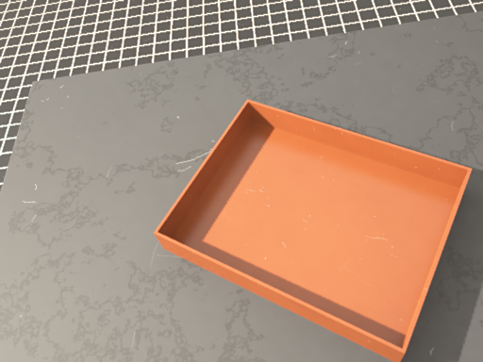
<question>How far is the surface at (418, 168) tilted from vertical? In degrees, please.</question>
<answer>0 deg</answer>
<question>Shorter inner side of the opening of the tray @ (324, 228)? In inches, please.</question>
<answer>4.4 in</answer>
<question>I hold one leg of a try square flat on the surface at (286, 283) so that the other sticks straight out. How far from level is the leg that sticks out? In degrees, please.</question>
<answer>90 deg</answer>
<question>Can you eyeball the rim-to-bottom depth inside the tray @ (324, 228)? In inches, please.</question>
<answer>0.8 in</answer>
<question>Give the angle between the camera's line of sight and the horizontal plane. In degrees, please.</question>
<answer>55 deg</answer>
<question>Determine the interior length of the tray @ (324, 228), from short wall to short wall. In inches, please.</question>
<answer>5.7 in</answer>
